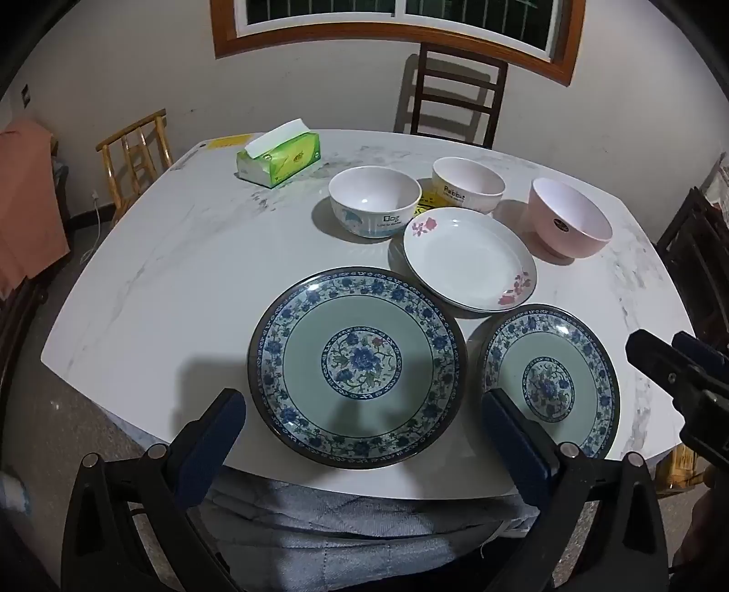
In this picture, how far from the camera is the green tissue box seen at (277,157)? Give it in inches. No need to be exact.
16 in from the camera.

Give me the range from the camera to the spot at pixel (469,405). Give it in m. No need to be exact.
0.24 m from the camera.

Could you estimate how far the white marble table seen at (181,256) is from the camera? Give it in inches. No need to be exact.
13 in from the camera.

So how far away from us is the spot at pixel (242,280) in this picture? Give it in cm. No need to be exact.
Roughly 31 cm from the viewpoint.

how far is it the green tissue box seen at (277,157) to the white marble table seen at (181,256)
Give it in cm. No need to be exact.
I get 22 cm.

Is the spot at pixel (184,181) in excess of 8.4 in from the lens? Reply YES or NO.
YES

